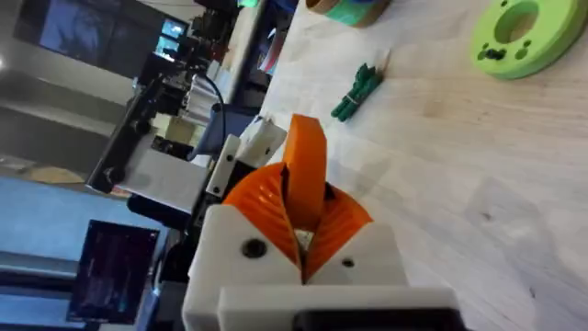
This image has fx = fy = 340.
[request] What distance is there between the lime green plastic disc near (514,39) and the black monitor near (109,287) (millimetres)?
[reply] Around 2296 mm.
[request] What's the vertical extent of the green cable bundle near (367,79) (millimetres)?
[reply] It's 28 mm tall.
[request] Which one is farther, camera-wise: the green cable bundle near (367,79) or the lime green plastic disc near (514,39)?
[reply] Probably the green cable bundle.
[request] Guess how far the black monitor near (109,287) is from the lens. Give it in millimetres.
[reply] I'd say 1984 mm.
